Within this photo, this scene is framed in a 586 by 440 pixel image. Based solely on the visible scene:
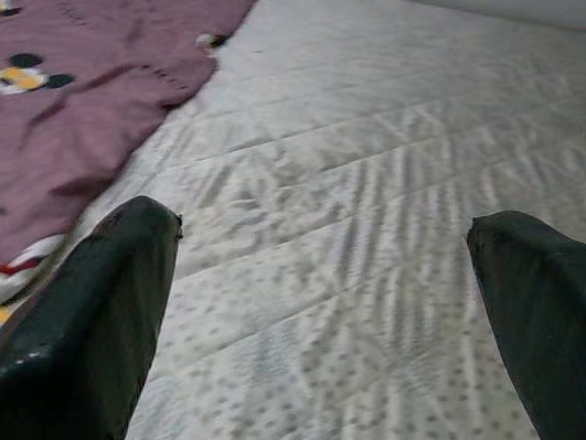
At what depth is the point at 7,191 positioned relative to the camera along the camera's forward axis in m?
0.53

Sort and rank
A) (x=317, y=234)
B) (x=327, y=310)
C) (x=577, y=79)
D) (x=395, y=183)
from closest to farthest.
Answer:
1. (x=327, y=310)
2. (x=317, y=234)
3. (x=395, y=183)
4. (x=577, y=79)

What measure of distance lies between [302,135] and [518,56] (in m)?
0.66

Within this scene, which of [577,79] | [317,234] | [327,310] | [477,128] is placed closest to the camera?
[327,310]

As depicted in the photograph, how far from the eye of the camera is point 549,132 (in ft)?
2.67

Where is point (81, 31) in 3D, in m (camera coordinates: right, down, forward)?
(-0.418, -0.371, 0.857)

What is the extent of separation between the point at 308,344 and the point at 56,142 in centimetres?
43.6

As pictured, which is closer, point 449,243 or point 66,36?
point 449,243

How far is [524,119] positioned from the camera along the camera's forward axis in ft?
2.75

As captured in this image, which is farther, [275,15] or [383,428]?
[275,15]

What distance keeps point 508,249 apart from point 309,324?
1.311ft

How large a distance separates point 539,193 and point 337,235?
0.34 meters

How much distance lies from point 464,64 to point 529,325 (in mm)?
1031

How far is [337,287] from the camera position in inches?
20.08

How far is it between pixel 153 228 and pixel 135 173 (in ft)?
1.86

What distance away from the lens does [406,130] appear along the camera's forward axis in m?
0.76

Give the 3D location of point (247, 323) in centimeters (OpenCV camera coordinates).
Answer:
(-4.7, 10.8, 46.5)

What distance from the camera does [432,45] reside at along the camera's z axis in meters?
1.04

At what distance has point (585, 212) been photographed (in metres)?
0.66

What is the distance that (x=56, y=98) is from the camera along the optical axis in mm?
683

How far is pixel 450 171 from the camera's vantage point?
27.25 inches

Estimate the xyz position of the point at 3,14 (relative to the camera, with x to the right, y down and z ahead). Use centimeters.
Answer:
(-59.0, -41.9, 88.6)

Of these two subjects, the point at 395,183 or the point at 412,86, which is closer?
the point at 395,183
